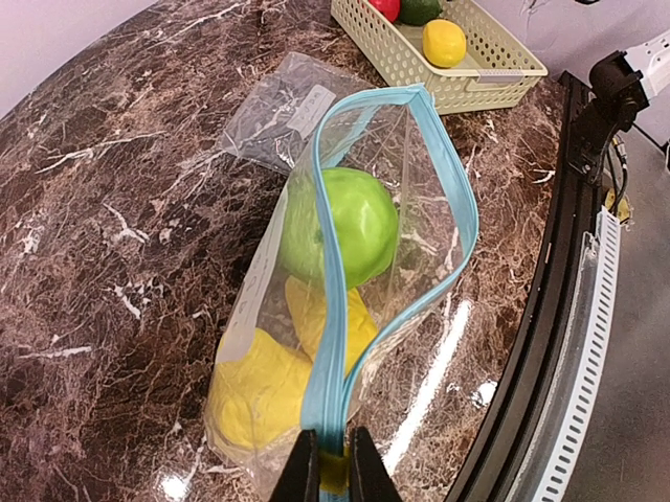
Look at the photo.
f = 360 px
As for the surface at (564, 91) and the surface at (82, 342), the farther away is the surface at (564, 91).
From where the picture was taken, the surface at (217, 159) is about 35cm away.
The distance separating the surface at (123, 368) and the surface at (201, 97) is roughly 31cm.
